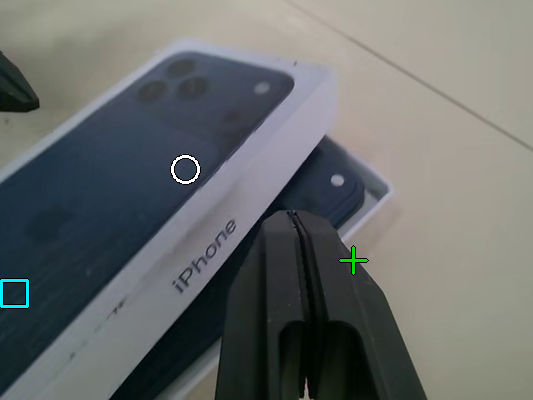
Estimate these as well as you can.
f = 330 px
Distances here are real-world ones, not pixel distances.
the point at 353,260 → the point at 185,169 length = 6.7 cm
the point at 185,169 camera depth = 11.4 cm
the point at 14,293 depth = 9.9 cm
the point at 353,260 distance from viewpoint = 7.1 cm
